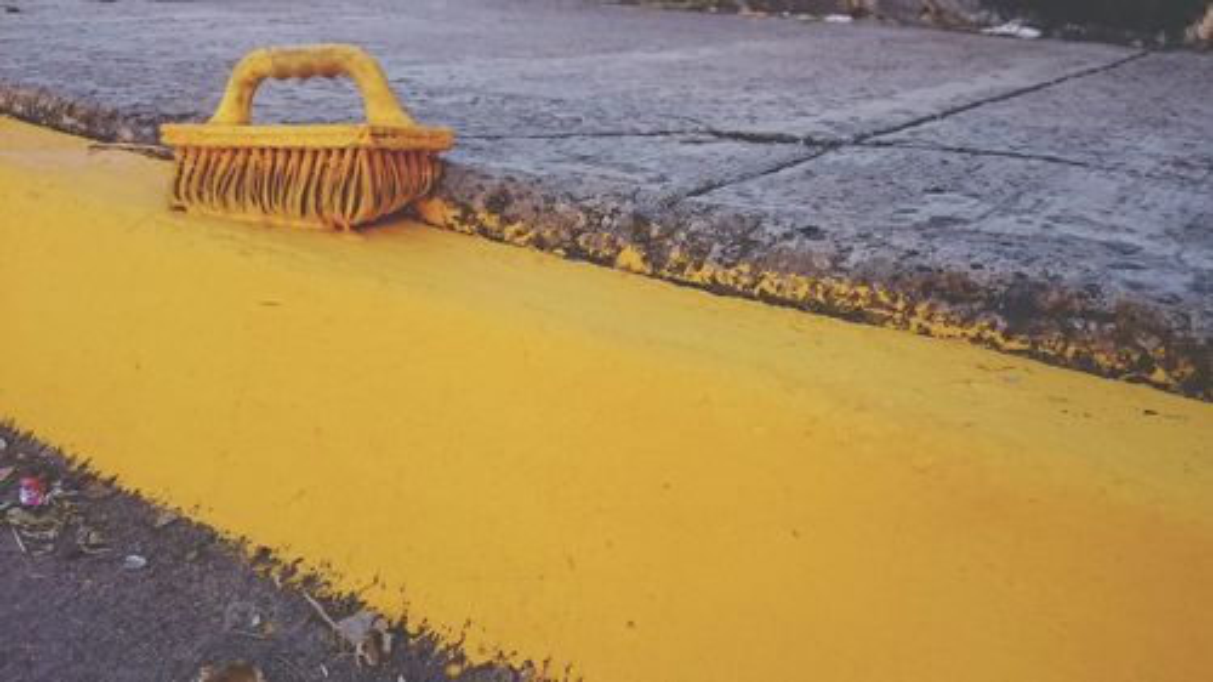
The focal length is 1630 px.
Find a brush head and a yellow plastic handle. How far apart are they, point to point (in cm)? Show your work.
Brush head: at (304, 171), depth ≈ 100.6 cm
Yellow plastic handle: at (311, 69), depth ≈ 102.2 cm
Gap in the image plane ≈ 6.6 cm
Depth gap = 102.2 - 100.6 = 1.6 cm
Distance = √(gap in the image plane² + depth gap²) = √(6.6² + 1.6²) = 6.8 cm
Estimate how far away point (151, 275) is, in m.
1.04
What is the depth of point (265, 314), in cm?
99.2
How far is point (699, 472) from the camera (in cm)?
84.3
